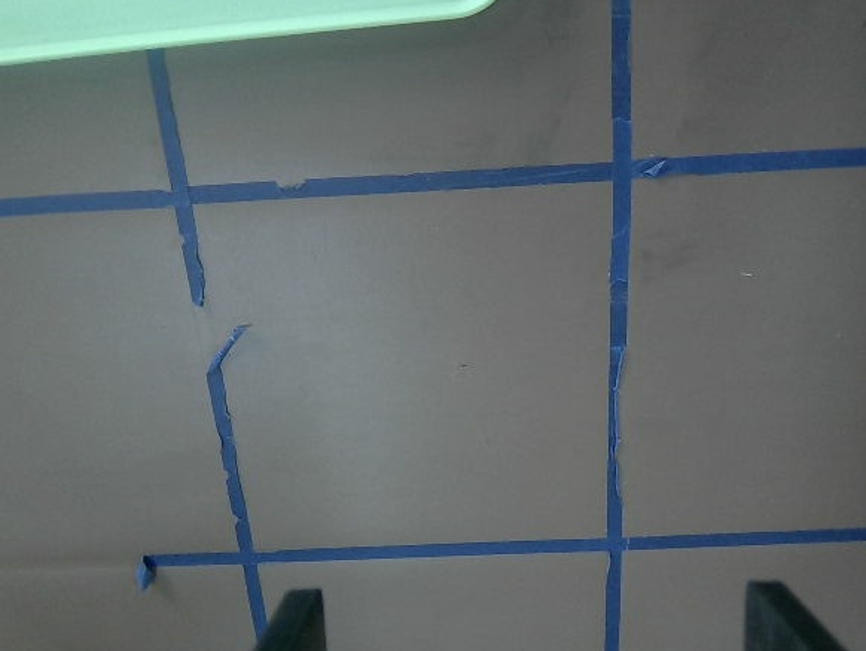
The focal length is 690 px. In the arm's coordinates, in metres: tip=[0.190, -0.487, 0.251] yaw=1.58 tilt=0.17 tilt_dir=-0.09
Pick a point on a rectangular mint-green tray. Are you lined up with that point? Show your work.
Rectangular mint-green tray: at (45, 26)
Going straight down, the gripper lands at: (509, 335)
Error right in the picture: about -0.236 m
Error up in the picture: about 0.173 m
Picture right, in the arm's axes = (cos(yaw), sin(yaw)) = (cos(1.58), sin(1.58)) = (-0.009, 1.000)
Picture up, in the arm's axes = (-sin(yaw), cos(yaw)) = (-1.000, -0.009)
Move = error right * picture right + error up * picture up = -0.236 * (-0.009, 1.000) + 0.173 * (-1.000, -0.009) = (-0.171, -0.238) m
Goal = tip + move = (0.190, -0.487) + (-0.171, -0.238) = (0.019, -0.725) m
Distance to move = sqrt((-0.171)^2 + (-0.238)^2) = 0.293 m
Lined up (within 0.02 m)? 0.293 >= 0.02, so no
